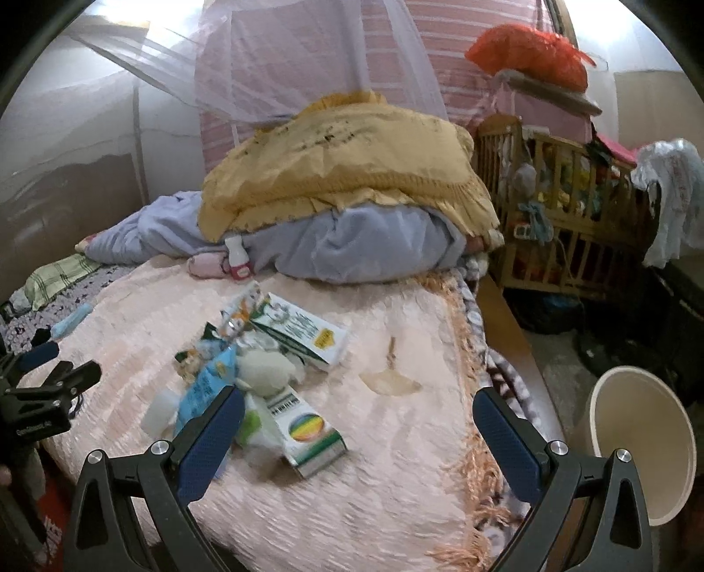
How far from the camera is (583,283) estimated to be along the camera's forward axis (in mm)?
862

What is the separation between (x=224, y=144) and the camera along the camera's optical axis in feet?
4.43

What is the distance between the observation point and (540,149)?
653 mm

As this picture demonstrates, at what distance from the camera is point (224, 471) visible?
8.30 inches

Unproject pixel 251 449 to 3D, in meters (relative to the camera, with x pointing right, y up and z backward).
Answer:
(-0.090, -0.121, -0.206)

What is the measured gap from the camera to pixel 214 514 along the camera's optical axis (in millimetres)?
167

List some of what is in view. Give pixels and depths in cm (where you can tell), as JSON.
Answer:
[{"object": "wooden crib", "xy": [567, 211], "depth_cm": 74.3}, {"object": "rainbow-marked box", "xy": [307, 433], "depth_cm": 22.0}, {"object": "cream waste bin", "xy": [642, 445]}, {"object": "crumpled tissue ball", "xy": [263, 369], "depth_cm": 26.9}]

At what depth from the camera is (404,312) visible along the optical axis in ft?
1.35

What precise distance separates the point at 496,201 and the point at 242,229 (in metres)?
1.00

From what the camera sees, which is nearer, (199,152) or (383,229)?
(383,229)

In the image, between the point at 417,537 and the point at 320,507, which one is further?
the point at 320,507

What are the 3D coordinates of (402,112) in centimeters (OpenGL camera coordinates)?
(11.1, 45.5, -49.2)

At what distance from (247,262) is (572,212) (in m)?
1.12

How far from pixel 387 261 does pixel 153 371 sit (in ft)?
1.42

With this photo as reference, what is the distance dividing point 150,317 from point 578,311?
152.0 centimetres

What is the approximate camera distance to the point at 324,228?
474mm

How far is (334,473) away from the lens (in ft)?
0.69

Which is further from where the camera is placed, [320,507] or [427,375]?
[427,375]
